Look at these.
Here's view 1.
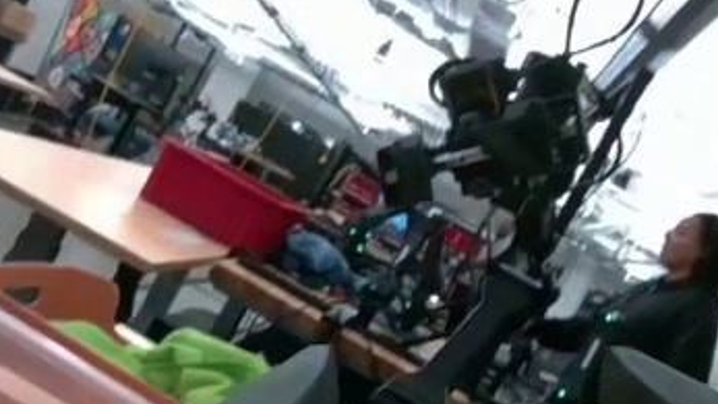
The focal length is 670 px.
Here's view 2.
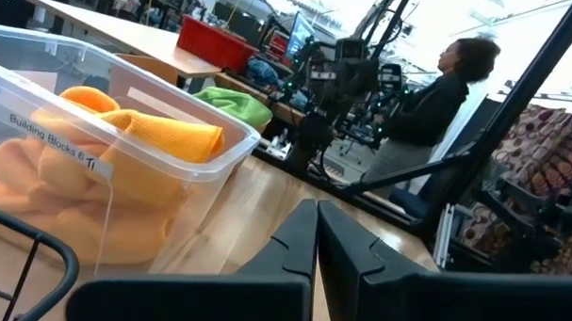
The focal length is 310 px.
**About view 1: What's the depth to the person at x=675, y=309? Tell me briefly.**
The camera is 196 cm from the person at x=675, y=309.

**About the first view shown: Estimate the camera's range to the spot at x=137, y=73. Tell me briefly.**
It's about 524 cm away.

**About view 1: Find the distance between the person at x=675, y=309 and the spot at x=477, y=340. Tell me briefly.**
It's about 144 cm.

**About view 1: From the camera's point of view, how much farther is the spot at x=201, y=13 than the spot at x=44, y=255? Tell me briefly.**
Close to 385 cm.

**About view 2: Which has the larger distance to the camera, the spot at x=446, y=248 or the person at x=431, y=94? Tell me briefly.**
The person at x=431, y=94 is further.

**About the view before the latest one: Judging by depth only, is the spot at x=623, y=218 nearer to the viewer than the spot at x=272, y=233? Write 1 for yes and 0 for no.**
0

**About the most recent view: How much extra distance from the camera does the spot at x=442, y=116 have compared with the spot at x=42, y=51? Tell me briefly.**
The spot at x=442, y=116 is farther by 156 cm.

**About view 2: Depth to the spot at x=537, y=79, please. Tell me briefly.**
63 cm, roughly.

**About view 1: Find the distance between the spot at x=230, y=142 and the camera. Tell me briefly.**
Around 522 cm.

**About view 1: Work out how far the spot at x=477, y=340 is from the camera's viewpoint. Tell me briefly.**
Estimated at 79 cm.

